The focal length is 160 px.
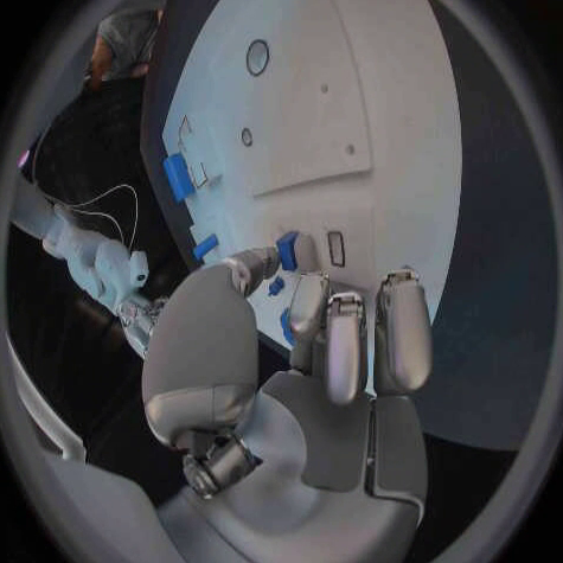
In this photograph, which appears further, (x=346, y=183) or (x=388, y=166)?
(x=346, y=183)

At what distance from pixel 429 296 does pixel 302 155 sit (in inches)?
4.56

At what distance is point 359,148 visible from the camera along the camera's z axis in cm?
6.9

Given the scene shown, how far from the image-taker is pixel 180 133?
0.465ft

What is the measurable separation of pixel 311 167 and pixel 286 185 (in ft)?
0.080

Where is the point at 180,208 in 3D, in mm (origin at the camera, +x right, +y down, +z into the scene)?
(-224, -130, 303)

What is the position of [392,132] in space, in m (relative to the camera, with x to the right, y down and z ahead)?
(0.057, -0.062, 0.057)

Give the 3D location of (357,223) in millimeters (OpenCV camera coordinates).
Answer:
(48, -30, 93)

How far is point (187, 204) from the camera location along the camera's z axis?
0.267 meters

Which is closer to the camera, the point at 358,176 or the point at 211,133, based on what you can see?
the point at 358,176

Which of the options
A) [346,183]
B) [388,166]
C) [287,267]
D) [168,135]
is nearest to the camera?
[388,166]

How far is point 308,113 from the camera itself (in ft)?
0.242

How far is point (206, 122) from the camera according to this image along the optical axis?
0.129 metres

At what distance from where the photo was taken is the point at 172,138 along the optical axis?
187mm

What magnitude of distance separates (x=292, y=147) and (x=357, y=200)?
0.166 ft

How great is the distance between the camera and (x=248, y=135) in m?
0.107

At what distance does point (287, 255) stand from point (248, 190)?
0.212ft

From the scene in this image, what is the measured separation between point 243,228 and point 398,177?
15.7 cm

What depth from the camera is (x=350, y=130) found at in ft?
0.219

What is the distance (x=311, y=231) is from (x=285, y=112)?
0.234 ft

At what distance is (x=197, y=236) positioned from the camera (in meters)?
0.286

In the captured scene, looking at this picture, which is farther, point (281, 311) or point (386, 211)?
point (281, 311)

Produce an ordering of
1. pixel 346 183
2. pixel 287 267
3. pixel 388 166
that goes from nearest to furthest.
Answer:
pixel 388 166 → pixel 346 183 → pixel 287 267
